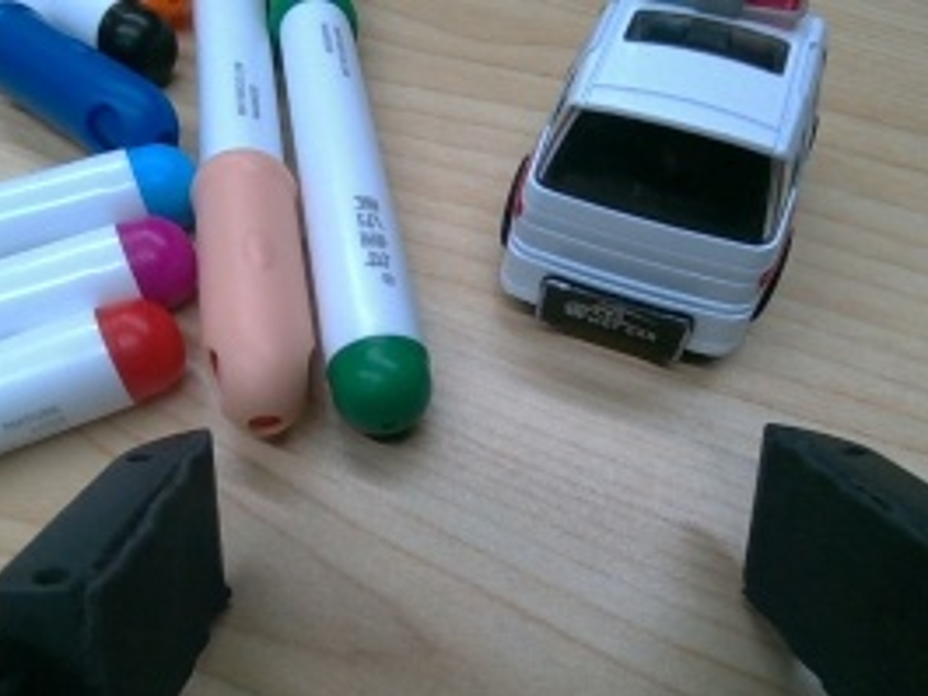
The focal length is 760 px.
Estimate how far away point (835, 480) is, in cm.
7.4
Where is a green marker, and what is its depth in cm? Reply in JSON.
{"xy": [376, 354], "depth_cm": 10.4}
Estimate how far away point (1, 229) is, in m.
0.120
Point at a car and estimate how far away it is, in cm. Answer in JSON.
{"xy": [649, 211], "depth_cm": 10.7}
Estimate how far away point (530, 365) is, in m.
0.124
